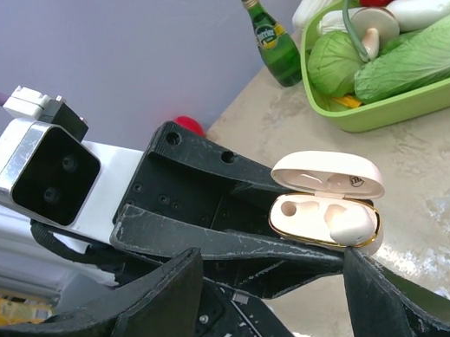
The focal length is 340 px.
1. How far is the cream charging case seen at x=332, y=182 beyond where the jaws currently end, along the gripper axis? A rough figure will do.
Looks like 3 cm.
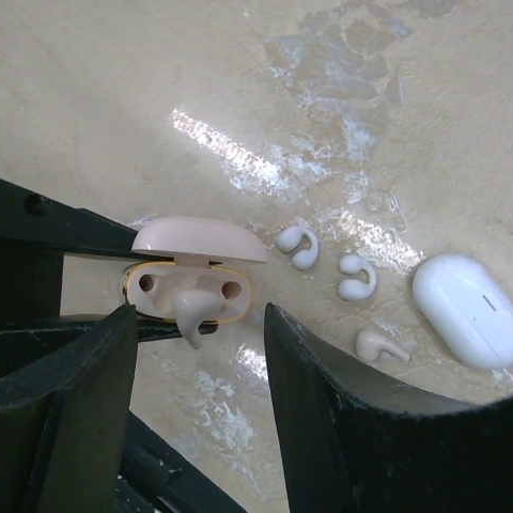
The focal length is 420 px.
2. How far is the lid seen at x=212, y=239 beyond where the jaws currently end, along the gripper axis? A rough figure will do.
Looks like 2 cm.
